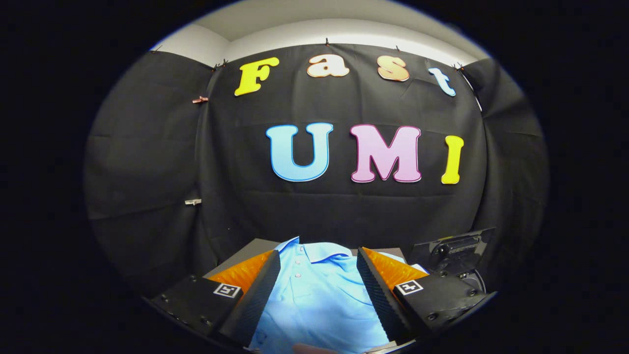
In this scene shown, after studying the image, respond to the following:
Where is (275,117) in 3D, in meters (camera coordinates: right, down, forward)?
(-0.222, -0.399, 0.761)

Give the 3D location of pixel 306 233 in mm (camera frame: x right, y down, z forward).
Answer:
(-65, 316, 844)

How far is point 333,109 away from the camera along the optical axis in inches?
28.64

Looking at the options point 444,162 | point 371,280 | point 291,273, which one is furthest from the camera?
point 444,162

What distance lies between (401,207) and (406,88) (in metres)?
0.76

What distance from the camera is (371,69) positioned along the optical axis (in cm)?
65.4

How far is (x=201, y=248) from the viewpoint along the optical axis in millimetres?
751

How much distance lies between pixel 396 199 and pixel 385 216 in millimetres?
117

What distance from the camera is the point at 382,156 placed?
0.73m

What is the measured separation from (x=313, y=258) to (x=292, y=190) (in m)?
0.56

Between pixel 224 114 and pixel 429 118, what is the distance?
3.940 feet

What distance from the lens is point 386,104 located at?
687 mm

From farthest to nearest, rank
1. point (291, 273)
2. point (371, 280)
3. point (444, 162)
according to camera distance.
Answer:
point (444, 162) > point (291, 273) > point (371, 280)

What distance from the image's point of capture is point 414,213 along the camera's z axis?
2.467 ft

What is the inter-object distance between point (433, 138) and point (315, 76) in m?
0.75

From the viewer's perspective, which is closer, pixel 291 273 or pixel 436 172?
pixel 291 273

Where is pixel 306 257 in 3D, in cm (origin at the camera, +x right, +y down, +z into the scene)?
(-2.2, 16.7, 28.5)

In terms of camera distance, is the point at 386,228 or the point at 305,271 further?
the point at 386,228

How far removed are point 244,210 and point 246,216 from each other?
0.152 feet

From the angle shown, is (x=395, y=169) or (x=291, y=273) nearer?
(x=291, y=273)

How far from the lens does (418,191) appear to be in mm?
733

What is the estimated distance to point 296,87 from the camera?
2.373ft

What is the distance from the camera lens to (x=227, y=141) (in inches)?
31.94
